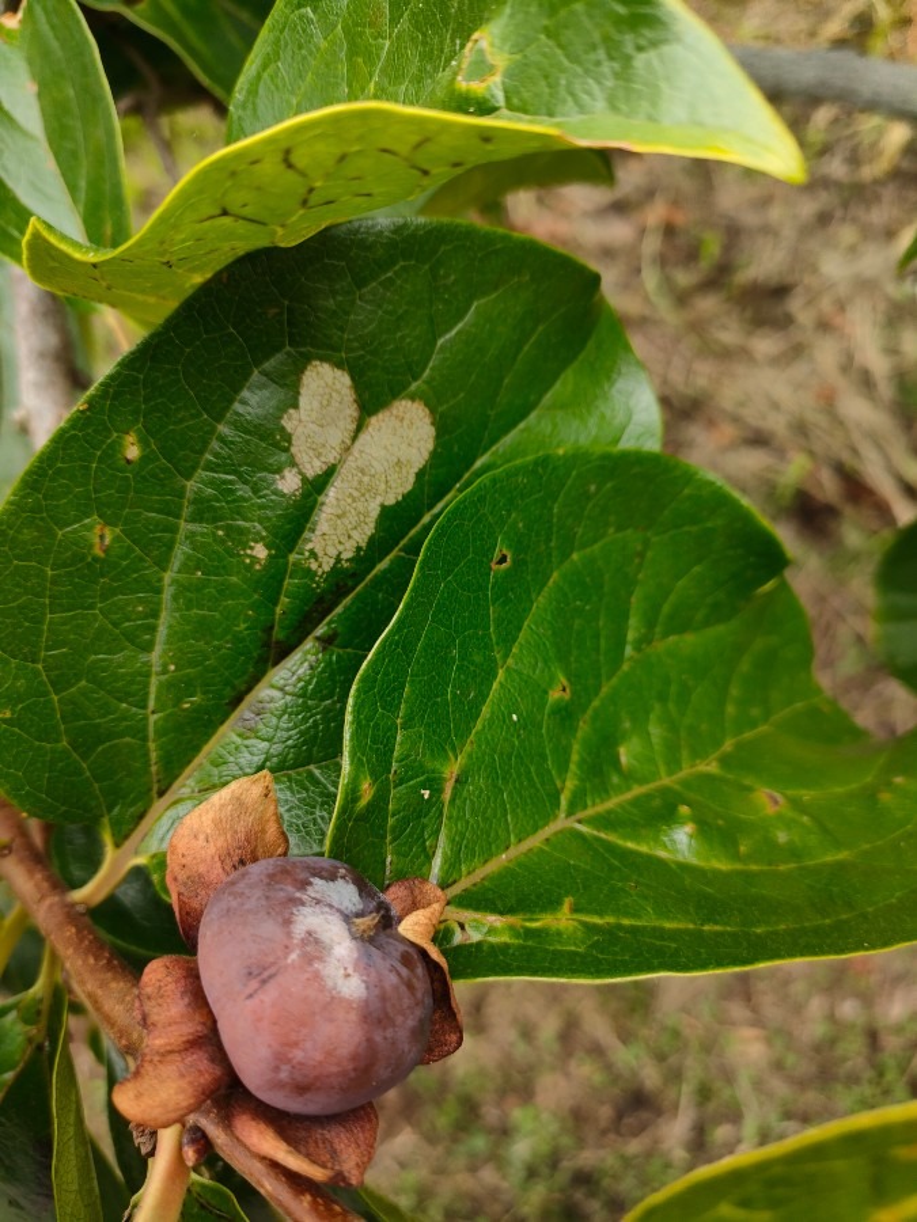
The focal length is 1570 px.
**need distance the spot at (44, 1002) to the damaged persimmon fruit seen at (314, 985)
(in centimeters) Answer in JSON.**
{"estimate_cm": 10.2}

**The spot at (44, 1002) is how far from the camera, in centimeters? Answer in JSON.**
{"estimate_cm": 32.7}

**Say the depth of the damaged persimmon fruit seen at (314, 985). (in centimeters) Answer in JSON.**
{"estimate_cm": 25.1}

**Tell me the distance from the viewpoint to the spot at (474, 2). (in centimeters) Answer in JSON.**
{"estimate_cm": 26.5}

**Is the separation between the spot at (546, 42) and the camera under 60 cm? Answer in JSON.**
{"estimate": true}

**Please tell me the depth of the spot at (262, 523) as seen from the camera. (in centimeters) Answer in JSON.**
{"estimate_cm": 29.9}

